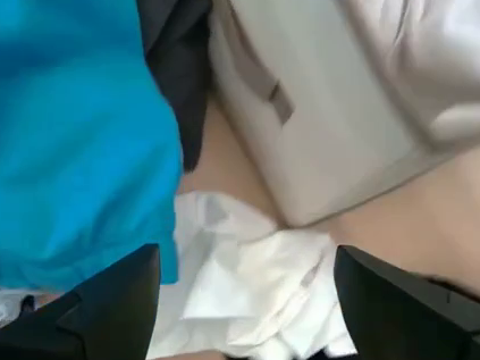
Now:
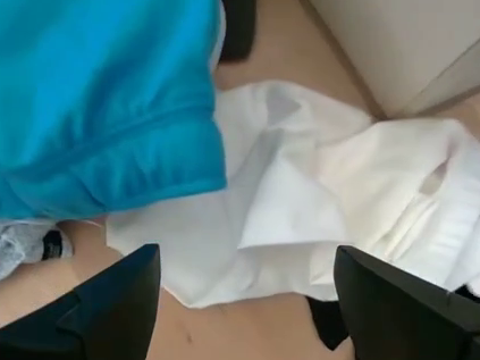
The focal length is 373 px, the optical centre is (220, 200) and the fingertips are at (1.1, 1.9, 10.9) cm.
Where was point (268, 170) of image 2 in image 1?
[205, 263]
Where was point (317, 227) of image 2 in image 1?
[234, 305]
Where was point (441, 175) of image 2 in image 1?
[315, 274]
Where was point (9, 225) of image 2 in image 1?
out of view
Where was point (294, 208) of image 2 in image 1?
[220, 291]
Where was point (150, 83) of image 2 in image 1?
[136, 212]
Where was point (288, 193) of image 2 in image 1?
[217, 280]
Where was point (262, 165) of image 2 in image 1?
[200, 258]
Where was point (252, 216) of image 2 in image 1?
[192, 295]
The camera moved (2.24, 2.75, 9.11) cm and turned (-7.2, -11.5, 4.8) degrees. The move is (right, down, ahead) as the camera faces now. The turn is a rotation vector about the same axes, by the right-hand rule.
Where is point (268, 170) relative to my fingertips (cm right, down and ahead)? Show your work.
In image 1: (205, 263)
Lens distortion: small
Corrected for the turn = (205, 263) rotated by (7.2, 11.5, -4.8) degrees = (284, 214)
Parallax in y = 214 - 170 = 44 px
Pixels from centre = 214 - 200 = 14 px
Depth = (focal length * move down - pixels from centre * move ahead) / parallax = (373 * 2.75 - 14 * 9.11) / 44 = (1025.75 - 127.54) / 44 = 898.21 / 44 = 20.4 cm
Right of the camera = (x - centre x) * depth / focal length = (268 - 220) * 20.4 / 373 = 2.6 cm
Down from the camera = (y - centre y) * depth / focal length = (170 - 200) * 20.4 / 373 = -1.6 cm
From the fingertips = (right, down, depth) - fingertips = (2.6, -1.6, 20.4) - (1.1, 1.9, 10.9) = (1.5, -3.5, 9.5) cm
Would the fingertips close on that exact spot? no
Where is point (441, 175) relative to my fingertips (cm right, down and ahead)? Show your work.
In image 1: (315, 274)
Lens distortion: small
Corrected for the turn = (315, 274) rotated by (7.2, 11.5, -4.8) degrees = (402, 218)
Parallax in y = 218 - 175 = 43 px
Pixels from centre = 218 - 200 = 18 px
Depth = (focal length * move down - pixels from centre * move ahead) / parallax = (373 * 2.75 - 18 * 9.11) / 43 = (1025.75 - 163.98) / 43 = 861.77 / 43 = 20.0 cm
Right of the camera ≈ 12.0 cm
Down from the camera ≈ -1.3 cm
From the fingertips = (right, down, depth) - fingertips = (12.0, -1.3, 20.0) - (1.1, 1.9, 10.9) = (10.9, -3.2, 9.1) cm
Would the fingertips close on that exact spot? no
